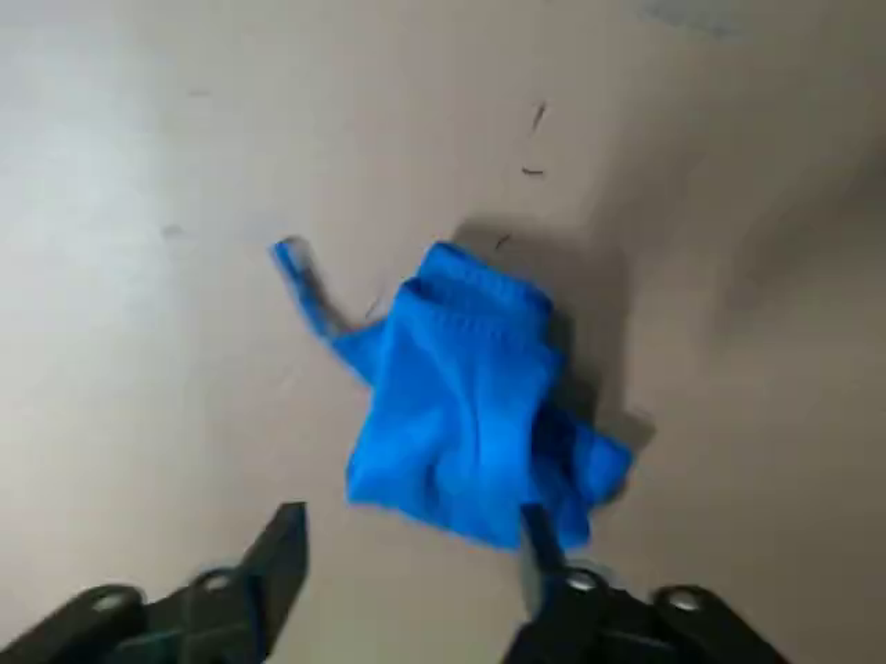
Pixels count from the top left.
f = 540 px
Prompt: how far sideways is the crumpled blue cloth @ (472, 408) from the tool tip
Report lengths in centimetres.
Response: 1.9 centimetres to the right, approximately.

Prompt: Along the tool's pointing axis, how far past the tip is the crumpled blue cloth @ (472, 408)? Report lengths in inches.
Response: About 1.9 inches.

